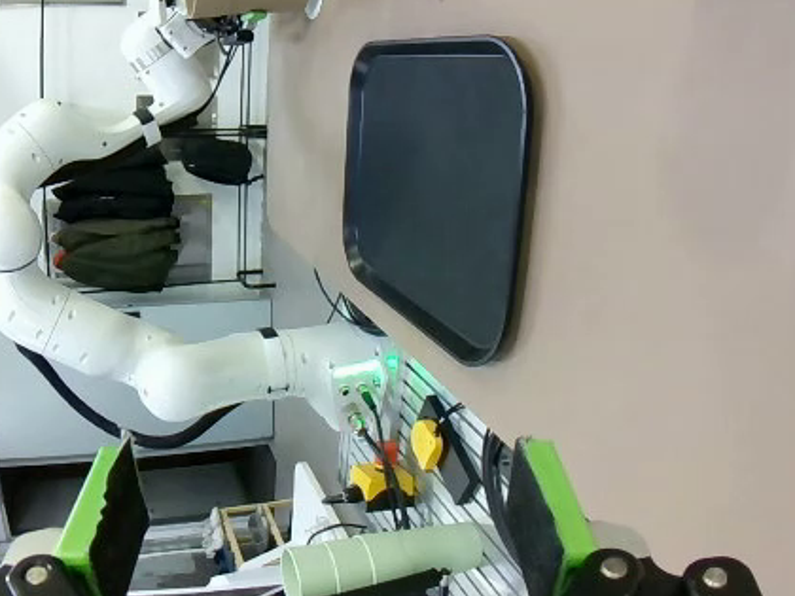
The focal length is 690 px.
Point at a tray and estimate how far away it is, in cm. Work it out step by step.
Location: (441, 106)
Edge pixels: (428, 335), (444, 39)
Size in pixels = sqrt((444 - 428)^2 + (335 - 39)^2) = 296 px
Real size ≈ 26.6 cm
Depth = focal length * real size / size in pixels = 690 * 26.6 / 296 = 62.0 cm
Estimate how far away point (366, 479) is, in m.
1.01
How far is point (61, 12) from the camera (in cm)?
387.7
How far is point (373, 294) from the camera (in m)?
0.76
